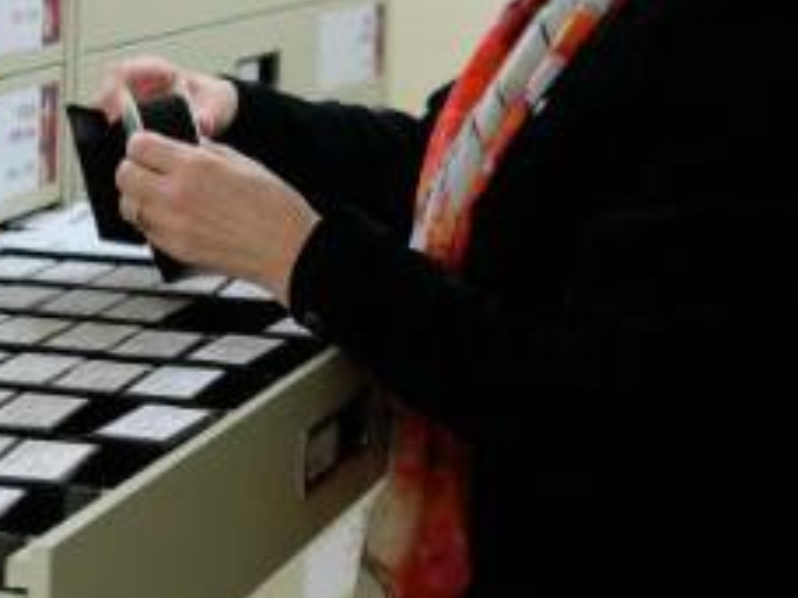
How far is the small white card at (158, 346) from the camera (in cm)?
198.2
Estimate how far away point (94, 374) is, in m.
1.867
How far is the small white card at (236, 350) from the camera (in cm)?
197.1
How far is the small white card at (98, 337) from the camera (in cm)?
199.5
